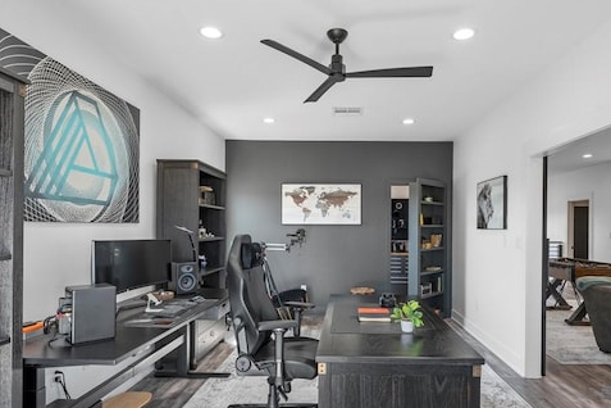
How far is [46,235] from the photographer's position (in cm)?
259

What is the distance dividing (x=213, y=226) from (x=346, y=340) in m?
3.24

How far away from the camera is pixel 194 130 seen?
4927 millimetres

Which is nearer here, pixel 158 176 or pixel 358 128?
pixel 158 176

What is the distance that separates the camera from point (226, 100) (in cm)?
429

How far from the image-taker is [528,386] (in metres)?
3.13

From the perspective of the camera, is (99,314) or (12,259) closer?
(12,259)

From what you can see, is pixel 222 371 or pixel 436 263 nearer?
pixel 222 371

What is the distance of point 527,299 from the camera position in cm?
336

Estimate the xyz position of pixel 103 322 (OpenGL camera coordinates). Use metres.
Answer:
(-1.08, -0.64, -2.24)

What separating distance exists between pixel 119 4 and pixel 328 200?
3893mm

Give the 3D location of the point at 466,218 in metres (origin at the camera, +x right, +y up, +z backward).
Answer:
(2.16, -0.20, -5.19)

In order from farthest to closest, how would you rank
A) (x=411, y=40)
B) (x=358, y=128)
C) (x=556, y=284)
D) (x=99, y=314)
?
(x=556, y=284), (x=358, y=128), (x=411, y=40), (x=99, y=314)

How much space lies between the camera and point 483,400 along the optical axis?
2.91m

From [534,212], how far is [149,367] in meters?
3.67

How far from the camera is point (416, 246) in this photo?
511 cm

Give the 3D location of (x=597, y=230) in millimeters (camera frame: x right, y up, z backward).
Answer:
(5693, -509, -7368)

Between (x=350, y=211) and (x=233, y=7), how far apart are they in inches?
150

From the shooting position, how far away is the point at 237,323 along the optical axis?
2542mm

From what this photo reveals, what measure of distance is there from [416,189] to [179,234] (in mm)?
2964

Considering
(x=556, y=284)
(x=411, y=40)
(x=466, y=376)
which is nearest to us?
(x=466, y=376)

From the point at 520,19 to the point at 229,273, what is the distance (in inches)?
95.4

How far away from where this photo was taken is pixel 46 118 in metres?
2.58
